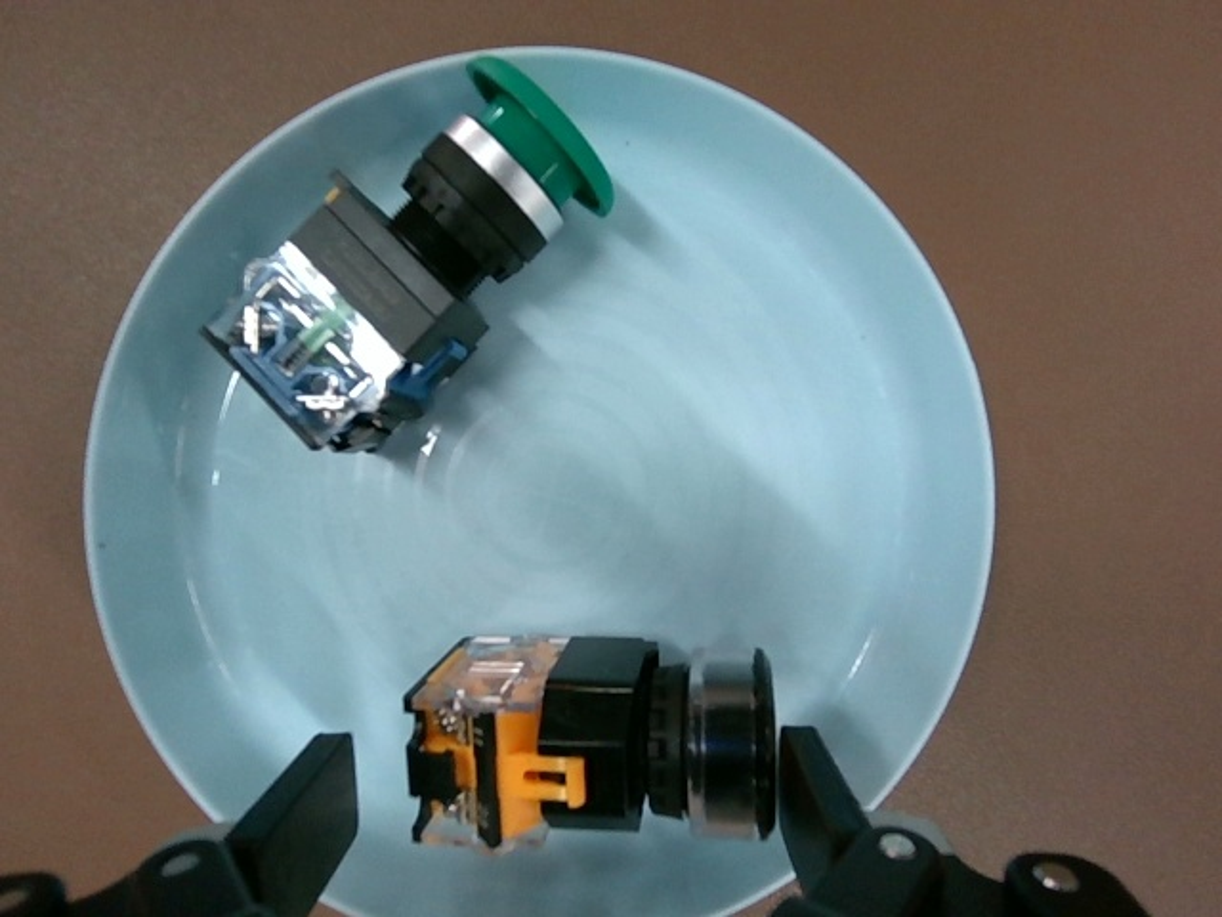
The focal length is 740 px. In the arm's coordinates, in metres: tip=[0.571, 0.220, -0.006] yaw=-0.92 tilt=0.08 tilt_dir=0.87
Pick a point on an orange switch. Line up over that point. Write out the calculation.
Orange switch: at (590, 742)
Going straight down, the gripper lands at: (570, 746)
Gap right in the picture ≈ 0.007 m
Gap up in the picture ≈ 0.013 m
Picture right, in the arm's axes = (cos(yaw), sin(yaw)) = (cos(-0.92), sin(-0.92)) = (0.606, -0.796)
Picture up, in the arm's axes = (-sin(yaw), cos(yaw)) = (0.796, 0.606)
Move = gap right * picture right + gap up * picture up = 0.007 * (0.606, -0.796) + 0.013 * (0.796, 0.606) = (0.015, 0.002) m
New position = tip + move = (0.571, 0.220) + (0.015, 0.002) = (0.586, 0.222) m
Length of the move = sqrt(0.015^2 + 0.002^2) = 0.015 m
Lined up before moving (within 0.02 m)? 0.015 < 0.02, so yes
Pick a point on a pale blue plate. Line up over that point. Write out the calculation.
Pale blue plate: at (917, 381)
Going straight down, the gripper lands at: (570, 746)
Gap right in the picture ≈ 0.078 m
Gap up in the picture ≈ 0.079 m
Picture right, in the arm's axes = (cos(yaw), sin(yaw)) = (cos(-0.92), sin(-0.92)) = (0.606, -0.796)
Picture up, in the arm's axes = (-sin(yaw), cos(yaw)) = (0.796, 0.606)
Move = gap right * picture right + gap up * picture up = 0.078 * (0.606, -0.796) + 0.079 * (0.796, 0.606) = (0.110, -0.014) m
New position = tip + move = (0.571, 0.220) + (0.110, -0.014) = (0.681, 0.206) m
Length of the move = sqrt(0.110^2 + (-0.014)^2) = 0.111 m
Lined up before moving (within 0.02 m)? 0.111 >= 0.02, so no
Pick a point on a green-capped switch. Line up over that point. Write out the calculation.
Green-capped switch: at (392, 258)
Going straight down, the gripper lands at: (570, 746)
Gap right in the picture ≈ -0.030 m
Gap up in the picture ≈ 0.103 m
Picture right, in the arm's axes = (cos(yaw), sin(yaw)) = (cos(-0.92), sin(-0.92)) = (0.606, -0.796)
Picture up, in the arm's axes = (-sin(yaw), cos(yaw)) = (0.796, 0.606)
Move = gap right * picture right + gap up * picture up = -0.030 * (0.606, -0.796) + 0.103 * (0.796, 0.606) = (0.064, 0.086) m
New position = tip + move = (0.571, 0.220) + (0.064, 0.086) = (0.635, 0.306) m
Length of the move = sqrt(0.064^2 + 0.086^2) = 0.107 m
Lined up before moving (within 0.02 m)? 0.107 >= 0.02, so no
